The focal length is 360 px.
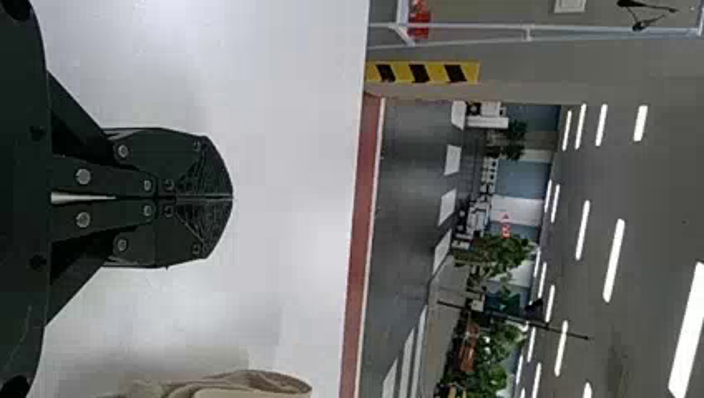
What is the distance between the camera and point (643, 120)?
5.040 metres

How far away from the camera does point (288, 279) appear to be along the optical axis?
363 mm

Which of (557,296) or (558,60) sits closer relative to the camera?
(558,60)

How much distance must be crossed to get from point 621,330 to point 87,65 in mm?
6133

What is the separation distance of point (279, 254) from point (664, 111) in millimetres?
5795

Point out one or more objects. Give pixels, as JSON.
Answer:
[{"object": "towel", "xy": [239, 385]}]

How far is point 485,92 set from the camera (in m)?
2.148

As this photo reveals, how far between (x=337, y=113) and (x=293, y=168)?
0.103 m

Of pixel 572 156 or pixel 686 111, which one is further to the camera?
pixel 572 156

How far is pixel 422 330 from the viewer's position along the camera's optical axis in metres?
6.291

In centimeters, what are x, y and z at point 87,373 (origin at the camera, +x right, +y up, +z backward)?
(-14.4, -9.6, -19.4)

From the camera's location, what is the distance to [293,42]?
0.319 meters

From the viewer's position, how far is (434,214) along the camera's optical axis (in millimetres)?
6004

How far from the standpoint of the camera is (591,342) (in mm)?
5829

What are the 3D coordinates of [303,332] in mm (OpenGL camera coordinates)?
(-56, -153, -406)

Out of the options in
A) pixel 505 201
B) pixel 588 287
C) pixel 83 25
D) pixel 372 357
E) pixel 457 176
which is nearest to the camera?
pixel 83 25

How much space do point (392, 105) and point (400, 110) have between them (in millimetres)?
292

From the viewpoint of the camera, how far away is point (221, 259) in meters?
0.275
